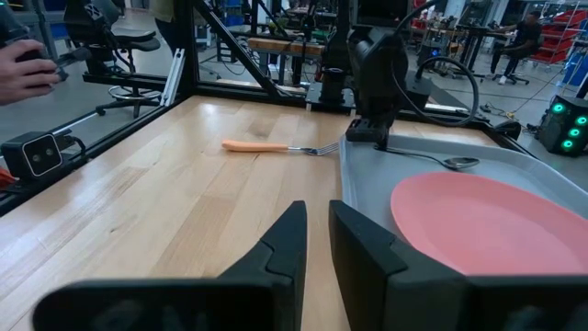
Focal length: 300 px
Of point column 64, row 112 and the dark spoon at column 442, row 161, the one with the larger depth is point column 64, row 112.
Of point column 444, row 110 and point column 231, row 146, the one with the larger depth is point column 444, row 110.
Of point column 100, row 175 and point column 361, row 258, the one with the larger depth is point column 100, row 175.
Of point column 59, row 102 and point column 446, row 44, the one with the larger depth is point column 446, row 44.
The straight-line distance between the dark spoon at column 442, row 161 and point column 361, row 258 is five hundred fourteen millimetres.
